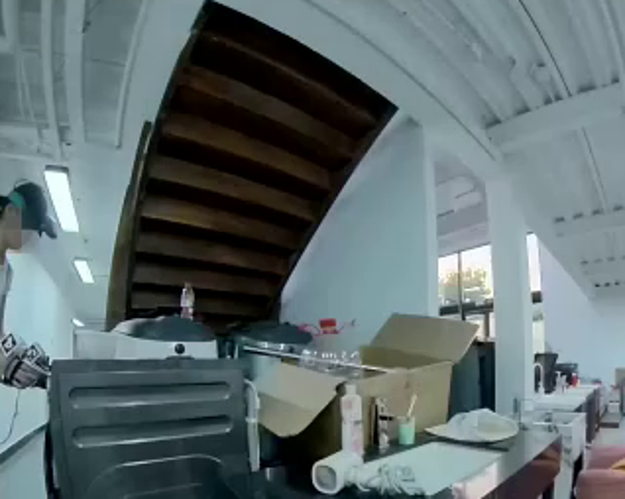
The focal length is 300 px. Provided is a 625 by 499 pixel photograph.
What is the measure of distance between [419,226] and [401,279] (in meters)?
0.324

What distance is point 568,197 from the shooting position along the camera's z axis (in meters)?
2.465

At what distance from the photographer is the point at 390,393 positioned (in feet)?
2.887

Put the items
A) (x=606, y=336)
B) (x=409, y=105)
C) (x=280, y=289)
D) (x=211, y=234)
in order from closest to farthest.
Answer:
(x=409, y=105)
(x=211, y=234)
(x=280, y=289)
(x=606, y=336)

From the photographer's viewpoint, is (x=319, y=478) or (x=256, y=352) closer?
(x=319, y=478)

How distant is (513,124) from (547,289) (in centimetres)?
415.8

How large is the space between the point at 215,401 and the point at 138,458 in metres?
0.246

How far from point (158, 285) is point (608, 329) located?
638.3cm

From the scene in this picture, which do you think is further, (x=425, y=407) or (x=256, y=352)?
(x=256, y=352)

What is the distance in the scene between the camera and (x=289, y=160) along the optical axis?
6.873ft

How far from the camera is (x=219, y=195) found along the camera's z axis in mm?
2082

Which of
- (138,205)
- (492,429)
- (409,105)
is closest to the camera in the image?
(492,429)

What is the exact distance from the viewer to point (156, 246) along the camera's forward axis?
7.084 ft

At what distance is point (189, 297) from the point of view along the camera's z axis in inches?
66.88

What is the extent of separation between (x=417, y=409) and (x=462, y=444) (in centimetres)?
24.1

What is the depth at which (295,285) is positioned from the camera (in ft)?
9.205

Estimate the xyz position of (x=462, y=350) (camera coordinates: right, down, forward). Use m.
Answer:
(0.639, 0.411, 1.106)

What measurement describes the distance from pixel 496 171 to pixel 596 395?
3.125 m

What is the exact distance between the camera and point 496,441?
26.64 inches

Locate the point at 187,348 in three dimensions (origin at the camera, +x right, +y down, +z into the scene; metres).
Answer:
(-0.636, 0.450, 1.431)

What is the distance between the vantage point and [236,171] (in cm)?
209.5

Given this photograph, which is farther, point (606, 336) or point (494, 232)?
point (606, 336)

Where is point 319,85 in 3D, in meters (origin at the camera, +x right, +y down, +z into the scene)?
(0.004, -0.956, 1.781)
